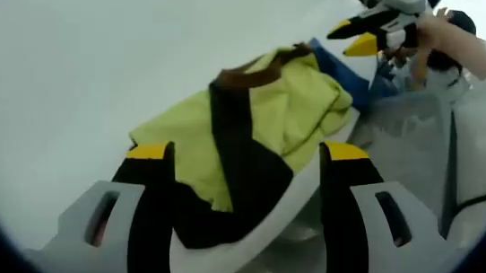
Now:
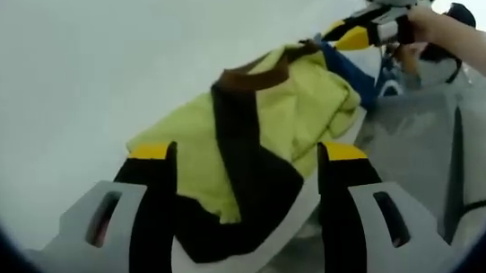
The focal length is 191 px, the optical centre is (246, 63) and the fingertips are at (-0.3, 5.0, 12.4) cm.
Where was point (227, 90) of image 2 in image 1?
[224, 88]
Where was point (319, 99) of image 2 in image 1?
[310, 98]
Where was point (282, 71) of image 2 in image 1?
[274, 71]
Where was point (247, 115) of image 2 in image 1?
[242, 111]
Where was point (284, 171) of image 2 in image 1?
[275, 165]
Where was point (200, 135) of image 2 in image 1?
[197, 128]
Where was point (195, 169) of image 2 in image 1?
[192, 159]
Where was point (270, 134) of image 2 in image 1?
[262, 129]
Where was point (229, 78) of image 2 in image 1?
[227, 77]
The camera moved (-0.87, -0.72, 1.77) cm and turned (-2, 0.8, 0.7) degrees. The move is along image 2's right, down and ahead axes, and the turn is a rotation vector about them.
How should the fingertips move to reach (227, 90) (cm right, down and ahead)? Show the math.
In image 1: (224, 88)
Lens distortion: small
Corrected for the turn = (224, 88) rotated by (2, -0.8, -0.7) degrees = (222, 82)
Parallax in y = 82 − 90 = -8 px, too small to triangulate
Estimated depth ≈ 19.6 cm
Right of the camera = (x − centre x) × depth / focal length = (227 − 246) × 19.6 / 191 = -1.9 cm
Down from the camera = (y − centre y) × depth / focal length = (90 − 63) × 19.6 / 191 = 2.8 cm
From the fingertips = (right, down, depth) − fingertips = (-1.9, 2.8, 19.6) − (-0.3, 5.0, 12.4) = (-1.6, -2.2, 7.2) cm
Is that point where the fingertips would close? no
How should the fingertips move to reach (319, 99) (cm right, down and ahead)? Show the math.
In image 1: (310, 98)
Lens distortion: too large to triangulate
Estimated depth ≈ 21.4 cm
Right of the camera ≈ 8.8 cm
Down from the camera ≈ 4.3 cm
From the fingertips = (right, down, depth) − fingertips = (8.8, 4.3, 21.4) − (-0.3, 5.0, 12.4) = (9.1, -0.7, 9.0) cm
Is that point where the fingertips would close? no
